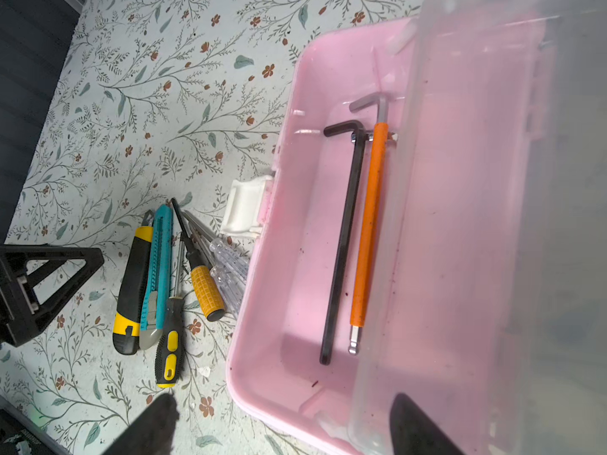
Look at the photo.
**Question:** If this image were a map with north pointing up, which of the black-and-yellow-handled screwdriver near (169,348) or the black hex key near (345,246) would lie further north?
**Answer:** the black hex key

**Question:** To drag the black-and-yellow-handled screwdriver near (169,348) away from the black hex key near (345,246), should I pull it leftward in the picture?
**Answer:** yes

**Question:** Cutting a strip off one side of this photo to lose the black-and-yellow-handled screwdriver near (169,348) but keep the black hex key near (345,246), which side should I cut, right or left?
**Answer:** left

